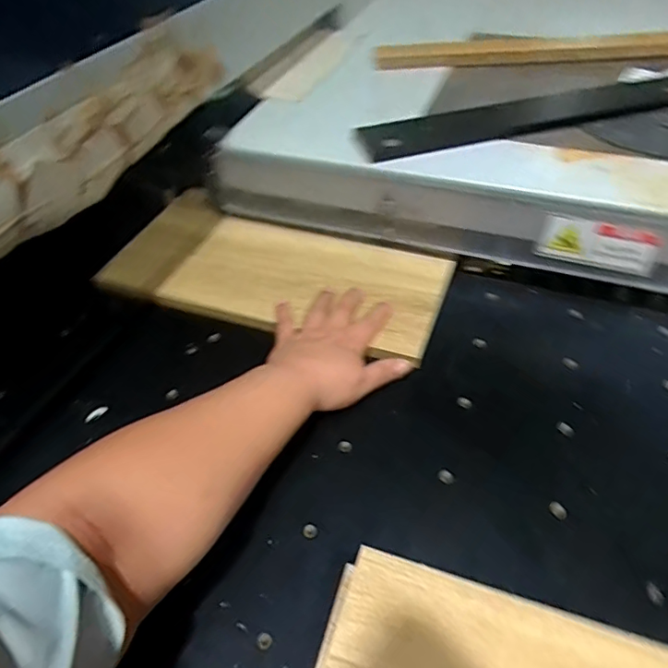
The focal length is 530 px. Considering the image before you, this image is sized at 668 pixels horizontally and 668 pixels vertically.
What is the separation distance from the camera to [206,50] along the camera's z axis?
517 mm

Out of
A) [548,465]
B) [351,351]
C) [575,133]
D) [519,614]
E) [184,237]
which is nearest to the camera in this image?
[519,614]

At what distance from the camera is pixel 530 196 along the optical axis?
0.502 metres

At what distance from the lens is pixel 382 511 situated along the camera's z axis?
39.9 centimetres

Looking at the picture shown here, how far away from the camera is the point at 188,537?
0.315 m

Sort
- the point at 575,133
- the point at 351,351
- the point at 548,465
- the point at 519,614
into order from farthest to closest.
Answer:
the point at 575,133 → the point at 351,351 → the point at 548,465 → the point at 519,614

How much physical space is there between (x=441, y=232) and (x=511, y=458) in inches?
9.84

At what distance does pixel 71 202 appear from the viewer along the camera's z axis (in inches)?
17.23

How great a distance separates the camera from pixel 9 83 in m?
0.356

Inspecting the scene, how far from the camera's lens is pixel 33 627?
0.718ft

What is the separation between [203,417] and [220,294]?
0.236 m

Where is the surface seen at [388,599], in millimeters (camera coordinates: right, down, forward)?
(32, 153, 309)

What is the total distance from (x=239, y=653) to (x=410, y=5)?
3.080 ft

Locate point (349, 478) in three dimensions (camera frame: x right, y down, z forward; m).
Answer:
(0.012, 0.113, 0.417)

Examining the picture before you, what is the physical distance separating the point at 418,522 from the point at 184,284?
0.352 metres

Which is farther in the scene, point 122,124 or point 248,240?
point 248,240

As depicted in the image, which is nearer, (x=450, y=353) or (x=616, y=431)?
(x=616, y=431)

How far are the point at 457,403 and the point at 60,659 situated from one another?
13.20 inches

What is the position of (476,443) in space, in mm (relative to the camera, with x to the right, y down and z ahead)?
(116, 89, 435)

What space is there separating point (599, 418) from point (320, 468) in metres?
0.237

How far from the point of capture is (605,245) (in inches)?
19.47

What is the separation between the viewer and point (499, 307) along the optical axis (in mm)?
538

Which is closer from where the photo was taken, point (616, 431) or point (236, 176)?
point (616, 431)
